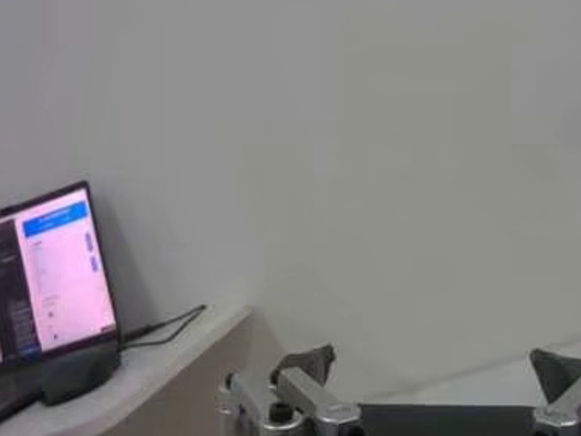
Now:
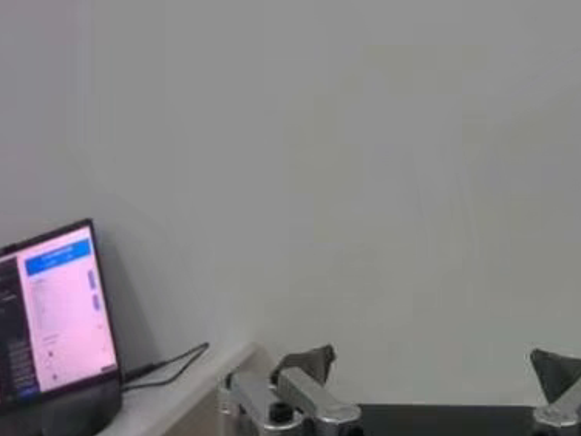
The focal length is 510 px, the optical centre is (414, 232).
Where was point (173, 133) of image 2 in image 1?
[168, 95]
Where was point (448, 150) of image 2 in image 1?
[444, 114]
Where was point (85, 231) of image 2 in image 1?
[82, 193]
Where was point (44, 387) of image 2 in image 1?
[45, 346]
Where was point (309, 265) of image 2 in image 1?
[305, 228]
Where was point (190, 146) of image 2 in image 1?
[185, 108]
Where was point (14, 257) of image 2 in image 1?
[12, 219]
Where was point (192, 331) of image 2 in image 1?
[189, 293]
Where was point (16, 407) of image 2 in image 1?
[18, 365]
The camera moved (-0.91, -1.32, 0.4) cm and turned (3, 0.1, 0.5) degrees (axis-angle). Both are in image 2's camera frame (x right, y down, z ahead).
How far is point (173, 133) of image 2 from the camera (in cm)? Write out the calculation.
Match in image 1: (168, 95)
Lens distortion: small
Corrected for the turn = (168, 95) rotated by (-3, -0.1, -0.5) degrees = (169, 125)
Shift in y = 125 − 133 = -8 px, too small to triangulate
Estimated depth ≈ 76.3 cm
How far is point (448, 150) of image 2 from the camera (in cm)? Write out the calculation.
Match in image 1: (444, 114)
Lens distortion: small
Corrected for the turn = (444, 114) rotated by (-3, -0.1, -0.5) degrees = (442, 142)
Shift in y = 142 − 150 = -8 px, too small to triangulate
Estimated depth ≈ 71.6 cm
